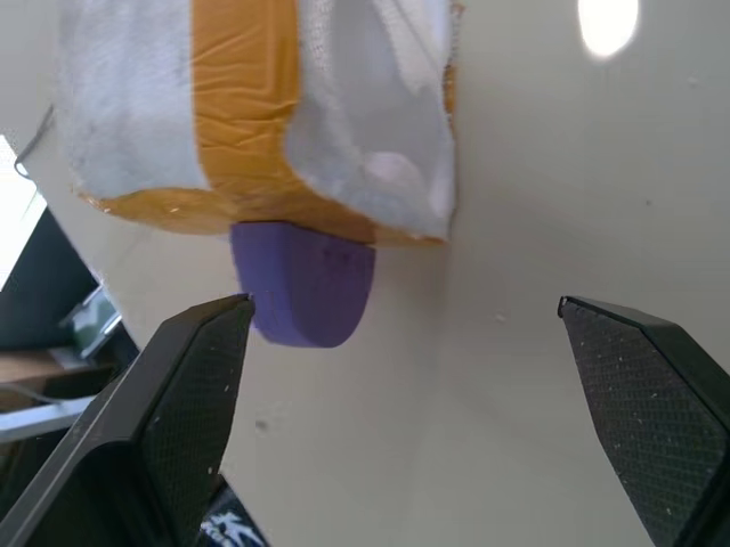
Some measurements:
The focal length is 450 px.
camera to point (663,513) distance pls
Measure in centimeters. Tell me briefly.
In camera coordinates, point (663,513) has a depth of 6.8 centimeters.
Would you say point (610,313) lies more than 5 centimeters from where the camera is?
yes
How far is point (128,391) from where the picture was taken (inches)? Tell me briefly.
Point (128,391) appears at a camera distance of 2.5 inches.
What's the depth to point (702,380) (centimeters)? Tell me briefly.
The distance from the camera to point (702,380) is 6.5 centimeters.
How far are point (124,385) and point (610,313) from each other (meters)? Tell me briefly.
The direct distance between point (124,385) and point (610,313) works out to 0.084 meters.
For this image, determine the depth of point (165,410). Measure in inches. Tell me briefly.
The camera is separated from point (165,410) by 2.5 inches.
